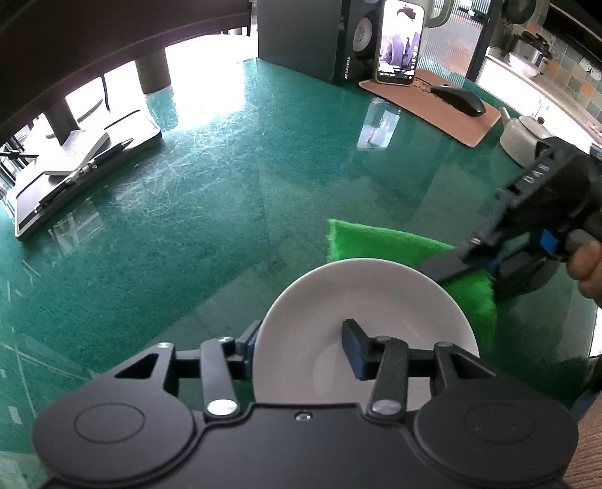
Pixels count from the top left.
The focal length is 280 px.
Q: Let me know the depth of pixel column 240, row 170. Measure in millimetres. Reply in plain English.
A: Relative to the camera, pixel column 240, row 170 sits at a depth of 249 mm.
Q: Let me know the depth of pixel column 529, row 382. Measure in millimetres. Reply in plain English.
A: Relative to the camera, pixel column 529, row 382 sits at a depth of 156 mm.
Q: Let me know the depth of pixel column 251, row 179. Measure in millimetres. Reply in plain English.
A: Relative to the camera, pixel column 251, row 179 sits at a depth of 244 mm.
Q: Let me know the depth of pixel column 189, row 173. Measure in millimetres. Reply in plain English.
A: Relative to the camera, pixel column 189, row 173 sits at a depth of 246 mm.
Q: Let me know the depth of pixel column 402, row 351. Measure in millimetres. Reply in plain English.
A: Relative to the camera, pixel column 402, row 351 sits at a depth of 89 mm.
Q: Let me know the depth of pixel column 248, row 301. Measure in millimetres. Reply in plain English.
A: Relative to the camera, pixel column 248, row 301 sits at a depth of 183 mm.
